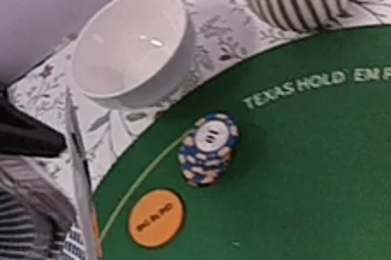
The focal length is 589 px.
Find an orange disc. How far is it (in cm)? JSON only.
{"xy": [157, 217], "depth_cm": 46.5}
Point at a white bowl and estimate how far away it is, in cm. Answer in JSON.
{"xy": [135, 45], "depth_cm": 54.7}
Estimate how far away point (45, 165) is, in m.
0.23
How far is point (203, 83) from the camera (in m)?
0.52
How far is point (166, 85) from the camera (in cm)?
48.4
